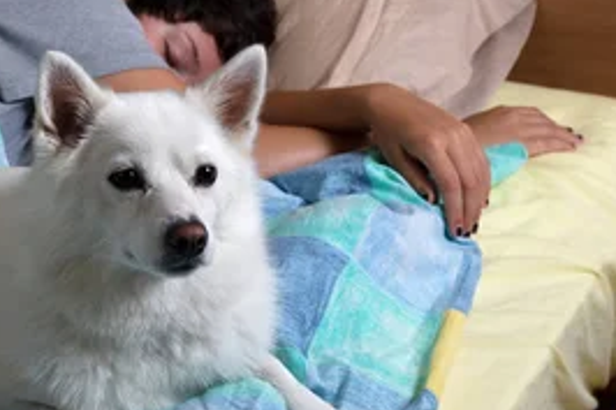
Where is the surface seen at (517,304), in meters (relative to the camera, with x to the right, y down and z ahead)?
(0.25, 0.12, 1.73)

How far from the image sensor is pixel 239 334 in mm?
1356

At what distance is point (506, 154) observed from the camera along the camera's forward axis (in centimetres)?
197

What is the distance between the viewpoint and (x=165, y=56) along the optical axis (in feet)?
6.94

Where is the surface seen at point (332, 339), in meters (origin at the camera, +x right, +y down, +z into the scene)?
(0.03, 0.14, 1.52)

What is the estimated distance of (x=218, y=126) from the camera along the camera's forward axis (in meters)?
1.38

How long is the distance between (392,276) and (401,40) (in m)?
0.69

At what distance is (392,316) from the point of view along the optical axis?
1579mm

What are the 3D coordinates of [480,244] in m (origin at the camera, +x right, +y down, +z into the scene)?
(0.22, 0.05, 1.85)

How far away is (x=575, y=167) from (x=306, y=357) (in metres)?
0.71

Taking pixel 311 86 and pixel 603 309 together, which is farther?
pixel 311 86

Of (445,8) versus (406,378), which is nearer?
(406,378)

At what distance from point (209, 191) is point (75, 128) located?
0.48 ft

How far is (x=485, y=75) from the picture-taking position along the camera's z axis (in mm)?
2283

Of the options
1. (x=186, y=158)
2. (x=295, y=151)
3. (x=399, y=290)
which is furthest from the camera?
(x=295, y=151)

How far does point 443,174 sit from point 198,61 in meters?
0.52

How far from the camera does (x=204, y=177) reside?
4.29 feet

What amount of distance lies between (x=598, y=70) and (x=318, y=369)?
3.72 ft

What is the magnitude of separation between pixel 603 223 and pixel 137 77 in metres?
0.67

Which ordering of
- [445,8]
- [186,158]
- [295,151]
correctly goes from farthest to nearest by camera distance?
1. [445,8]
2. [295,151]
3. [186,158]

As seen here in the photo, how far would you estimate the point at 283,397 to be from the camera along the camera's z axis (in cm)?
137

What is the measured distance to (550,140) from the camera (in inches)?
81.7

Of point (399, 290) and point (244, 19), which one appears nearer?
point (399, 290)
